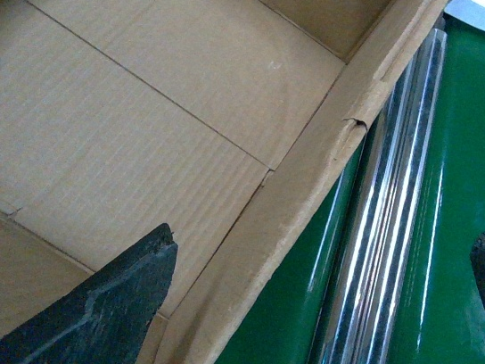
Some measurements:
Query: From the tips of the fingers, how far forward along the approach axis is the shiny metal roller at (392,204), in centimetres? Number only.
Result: 22.2
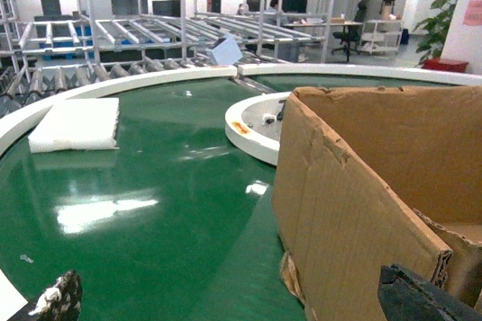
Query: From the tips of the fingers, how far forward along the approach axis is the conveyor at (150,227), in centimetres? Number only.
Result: 36.3
